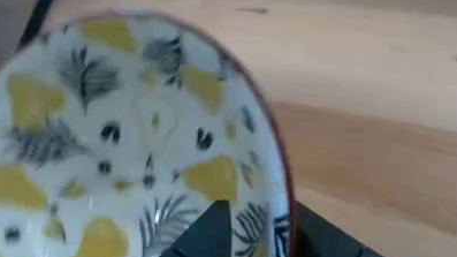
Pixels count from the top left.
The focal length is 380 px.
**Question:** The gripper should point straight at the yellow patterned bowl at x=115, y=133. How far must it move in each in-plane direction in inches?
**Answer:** 1.8 inches left; 0.7 inches up

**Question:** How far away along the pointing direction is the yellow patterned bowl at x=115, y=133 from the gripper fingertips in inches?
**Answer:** 0.8 inches

